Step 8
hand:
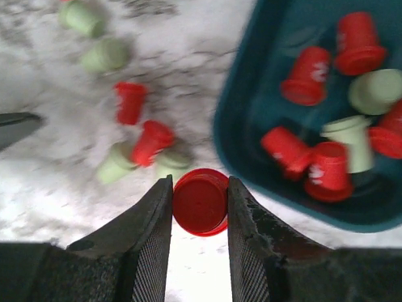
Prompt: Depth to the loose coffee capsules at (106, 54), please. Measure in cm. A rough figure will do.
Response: 33

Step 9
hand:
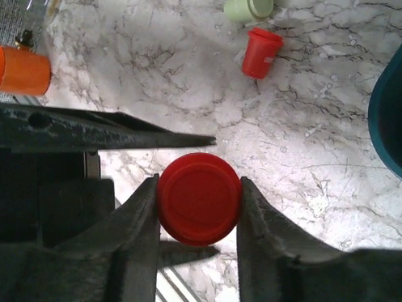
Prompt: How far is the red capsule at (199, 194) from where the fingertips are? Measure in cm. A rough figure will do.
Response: 3

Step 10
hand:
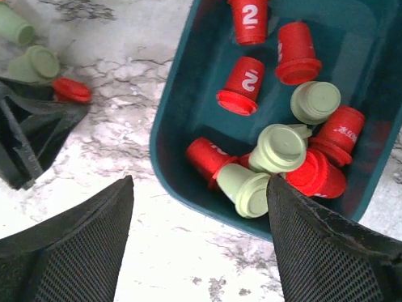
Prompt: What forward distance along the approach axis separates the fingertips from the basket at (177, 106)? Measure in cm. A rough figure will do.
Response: 11

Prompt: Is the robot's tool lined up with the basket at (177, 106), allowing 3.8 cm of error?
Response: no

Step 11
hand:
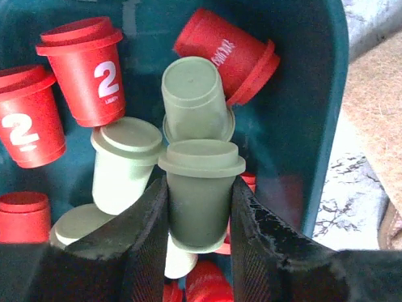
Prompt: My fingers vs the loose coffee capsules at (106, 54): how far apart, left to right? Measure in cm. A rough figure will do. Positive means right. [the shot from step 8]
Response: -10

